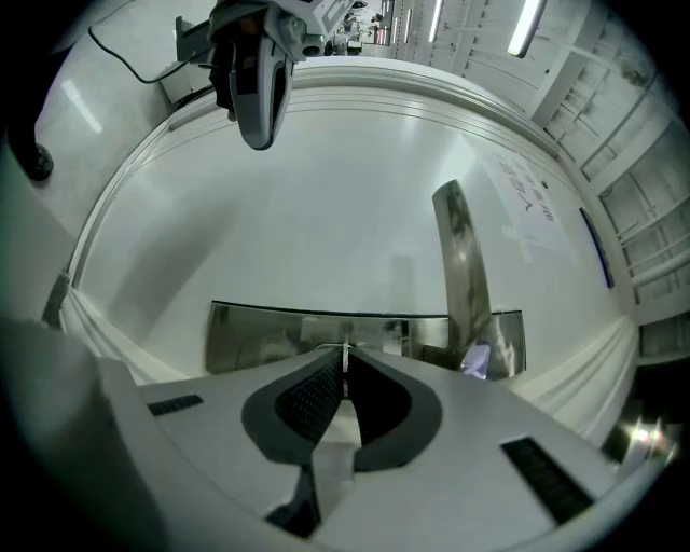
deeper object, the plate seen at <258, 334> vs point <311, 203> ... point <311, 203>
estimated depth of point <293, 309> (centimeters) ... 14
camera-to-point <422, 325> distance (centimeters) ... 13
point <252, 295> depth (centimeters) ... 15
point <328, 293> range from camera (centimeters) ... 15
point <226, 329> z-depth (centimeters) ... 13
